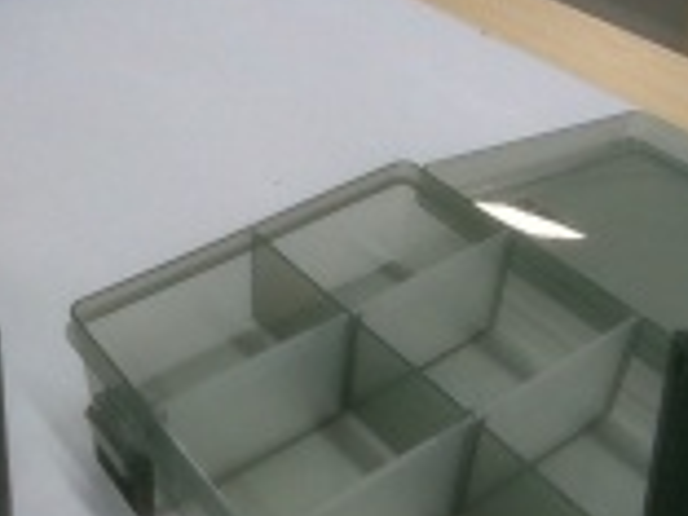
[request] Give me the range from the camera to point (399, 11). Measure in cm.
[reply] 51.4
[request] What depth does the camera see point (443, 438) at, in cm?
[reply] 23.4
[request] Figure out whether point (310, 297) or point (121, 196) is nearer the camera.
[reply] point (310, 297)
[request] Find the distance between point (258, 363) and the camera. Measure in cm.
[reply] 25.1
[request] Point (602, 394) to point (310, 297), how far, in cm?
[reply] 8.9
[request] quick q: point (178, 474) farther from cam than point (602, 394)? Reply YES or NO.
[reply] NO
